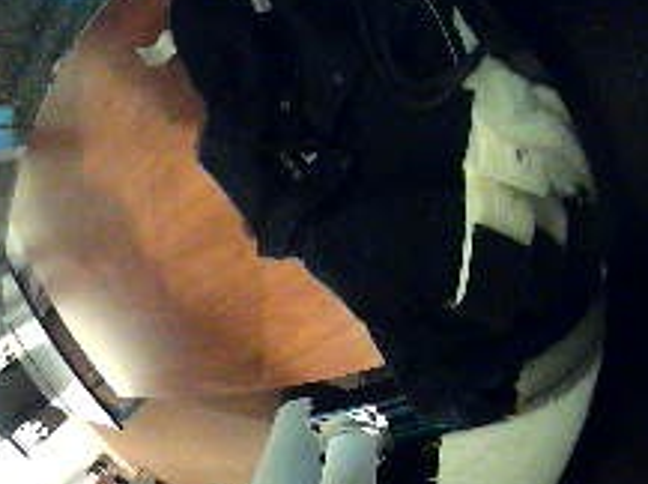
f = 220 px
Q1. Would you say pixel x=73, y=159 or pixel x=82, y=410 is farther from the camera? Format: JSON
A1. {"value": "pixel x=82, y=410"}

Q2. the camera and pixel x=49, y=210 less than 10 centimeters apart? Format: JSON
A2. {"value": false}

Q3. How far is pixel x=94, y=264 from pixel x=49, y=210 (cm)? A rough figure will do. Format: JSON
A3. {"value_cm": 16}

